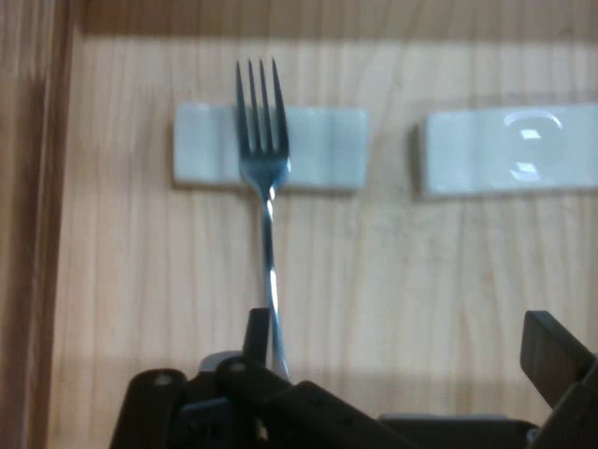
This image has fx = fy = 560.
how far away is the spot at column 78, row 322 from the camera in this shot
Report lengths in cm. Number only.
32.8
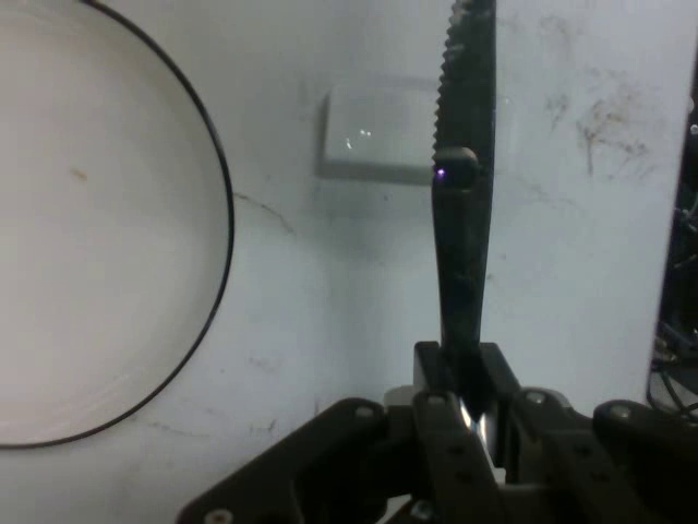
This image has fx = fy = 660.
how far away is the blade near column 467, row 98 from the camera in this shot
Report lengths in cm. Number only.
15.5
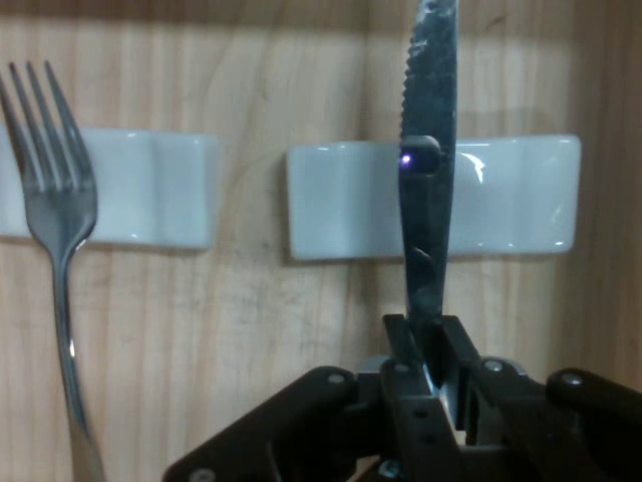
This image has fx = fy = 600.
how far away is the spot at column 24, row 261 from the camera in this shot
Report lengths in cm. Number only.
25.1
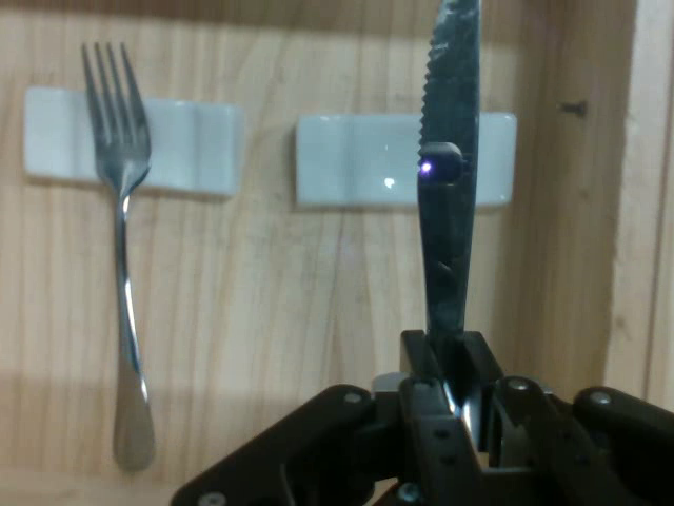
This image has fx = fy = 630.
how far away is the fork near column 121, row 264 from the camera in this shot
Report lengths in cm. Number only.
33.4
